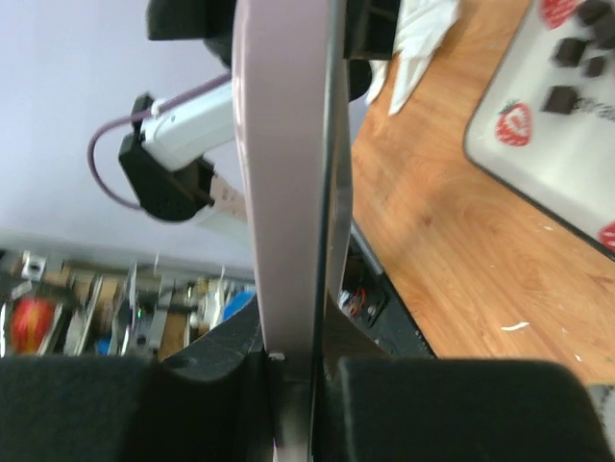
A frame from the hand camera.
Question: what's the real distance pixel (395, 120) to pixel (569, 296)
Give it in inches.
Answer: Roughly 17.9 inches

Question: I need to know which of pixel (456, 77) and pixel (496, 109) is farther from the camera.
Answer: Pixel (456, 77)

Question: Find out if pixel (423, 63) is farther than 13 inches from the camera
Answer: Yes

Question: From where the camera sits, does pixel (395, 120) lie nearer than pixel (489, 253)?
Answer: No

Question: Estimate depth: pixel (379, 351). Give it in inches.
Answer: Roughly 3.1 inches

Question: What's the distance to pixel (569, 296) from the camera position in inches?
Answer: Roughly 14.8 inches

